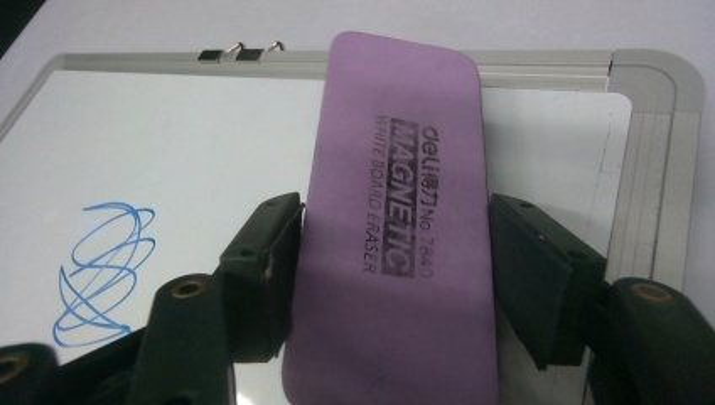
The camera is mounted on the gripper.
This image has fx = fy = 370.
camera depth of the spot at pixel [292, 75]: 19.2 cm
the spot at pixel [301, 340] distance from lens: 8.1 cm
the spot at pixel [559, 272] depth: 6.8 cm
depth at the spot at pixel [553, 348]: 7.1 cm
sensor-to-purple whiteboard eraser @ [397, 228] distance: 9.1 cm
